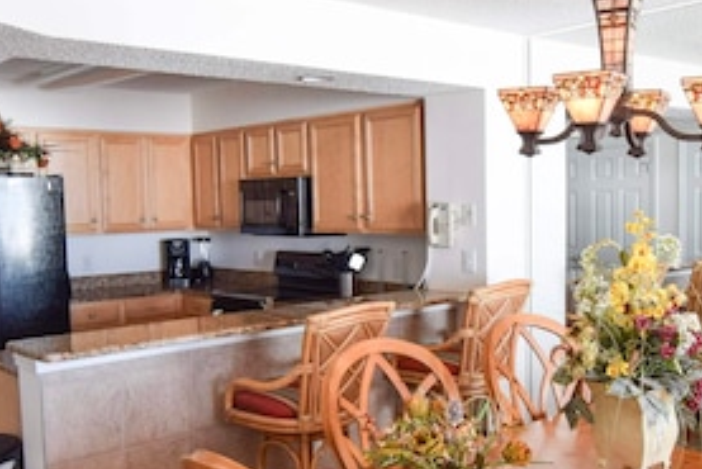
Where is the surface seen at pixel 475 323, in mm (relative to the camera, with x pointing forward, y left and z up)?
(3540, -548, -391)

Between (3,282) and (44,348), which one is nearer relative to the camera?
(44,348)

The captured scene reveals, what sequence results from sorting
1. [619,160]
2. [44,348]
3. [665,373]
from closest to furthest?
[665,373], [44,348], [619,160]

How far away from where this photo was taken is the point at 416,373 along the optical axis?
3.74 meters

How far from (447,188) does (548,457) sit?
7.42 feet

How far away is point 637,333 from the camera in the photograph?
1978mm

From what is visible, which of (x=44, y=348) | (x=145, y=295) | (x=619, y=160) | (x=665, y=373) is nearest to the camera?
(x=665, y=373)

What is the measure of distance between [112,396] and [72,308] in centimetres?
252

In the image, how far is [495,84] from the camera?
13.8 feet

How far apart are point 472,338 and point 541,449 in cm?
119

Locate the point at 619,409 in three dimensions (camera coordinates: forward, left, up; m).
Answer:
(2.03, -0.68, -0.44)

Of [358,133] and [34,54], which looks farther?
[358,133]

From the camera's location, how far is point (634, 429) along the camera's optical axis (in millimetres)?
2006

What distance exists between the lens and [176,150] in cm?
630

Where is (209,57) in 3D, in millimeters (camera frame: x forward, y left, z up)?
(3167, 544, 683)

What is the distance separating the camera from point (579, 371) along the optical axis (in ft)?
6.69

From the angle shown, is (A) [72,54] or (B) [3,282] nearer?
(A) [72,54]

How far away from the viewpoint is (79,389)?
113 inches

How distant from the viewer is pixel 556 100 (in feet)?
8.28

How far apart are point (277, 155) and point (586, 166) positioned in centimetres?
205

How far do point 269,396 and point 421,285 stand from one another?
64.6 inches

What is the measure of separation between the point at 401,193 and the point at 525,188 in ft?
2.29

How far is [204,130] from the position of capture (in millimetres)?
6264
